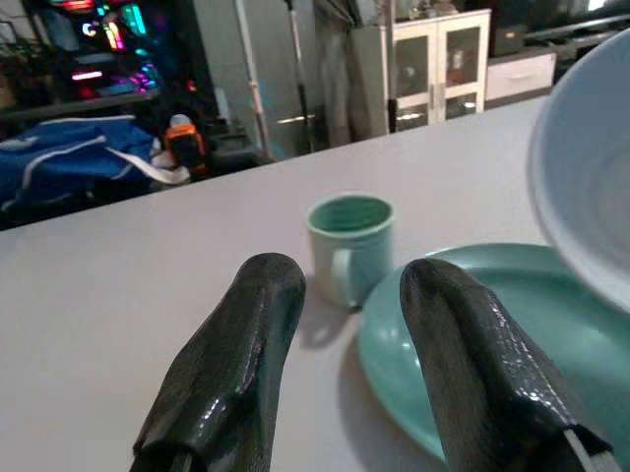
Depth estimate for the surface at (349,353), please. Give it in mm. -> 310 millimetres
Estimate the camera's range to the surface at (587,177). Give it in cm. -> 21.2 centimetres
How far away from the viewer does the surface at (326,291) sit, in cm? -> 36.5 centimetres
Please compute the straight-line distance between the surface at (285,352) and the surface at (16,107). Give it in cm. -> 135.5 centimetres
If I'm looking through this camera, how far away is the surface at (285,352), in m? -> 0.091 metres
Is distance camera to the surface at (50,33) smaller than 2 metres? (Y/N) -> Y
